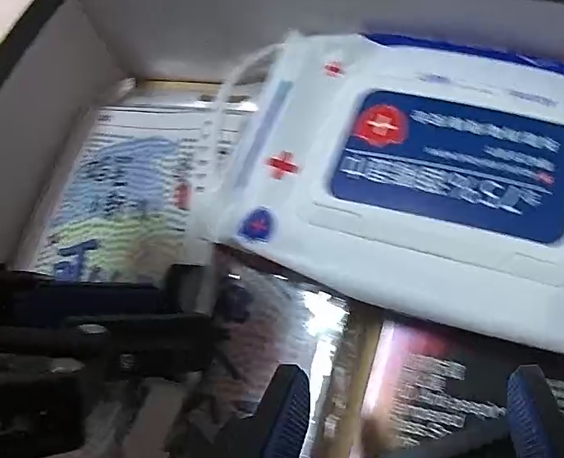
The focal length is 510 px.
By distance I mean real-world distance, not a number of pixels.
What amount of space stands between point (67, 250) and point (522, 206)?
0.19 metres

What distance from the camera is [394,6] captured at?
0.16 m

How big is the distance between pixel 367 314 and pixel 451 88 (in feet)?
0.26

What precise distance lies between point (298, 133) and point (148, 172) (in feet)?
0.26

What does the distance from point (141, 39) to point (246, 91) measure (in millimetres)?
66

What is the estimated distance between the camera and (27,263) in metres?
0.22

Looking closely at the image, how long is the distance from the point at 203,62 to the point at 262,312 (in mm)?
128

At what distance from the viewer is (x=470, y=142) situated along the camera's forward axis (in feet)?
0.48

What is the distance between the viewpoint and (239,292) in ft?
0.58

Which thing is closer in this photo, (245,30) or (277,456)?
(277,456)

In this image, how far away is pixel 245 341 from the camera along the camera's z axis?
0.17m

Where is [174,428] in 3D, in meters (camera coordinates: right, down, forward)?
(-0.041, 0.069, 0.167)

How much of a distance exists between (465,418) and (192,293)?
0.319 ft

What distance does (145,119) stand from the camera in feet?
0.76

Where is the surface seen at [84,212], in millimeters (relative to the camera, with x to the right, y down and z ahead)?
(-92, -8, 221)

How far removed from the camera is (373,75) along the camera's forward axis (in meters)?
0.17

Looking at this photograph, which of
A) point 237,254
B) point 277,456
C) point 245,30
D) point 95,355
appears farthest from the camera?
point 245,30

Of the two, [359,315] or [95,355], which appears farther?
[359,315]

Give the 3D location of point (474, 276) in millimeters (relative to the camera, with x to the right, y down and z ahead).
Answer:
(52, 13, 131)

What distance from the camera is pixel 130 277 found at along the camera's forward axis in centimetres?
19.7

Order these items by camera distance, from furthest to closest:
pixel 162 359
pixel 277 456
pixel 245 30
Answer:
pixel 245 30, pixel 162 359, pixel 277 456

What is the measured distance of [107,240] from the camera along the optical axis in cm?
20.9

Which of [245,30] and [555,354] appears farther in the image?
[245,30]
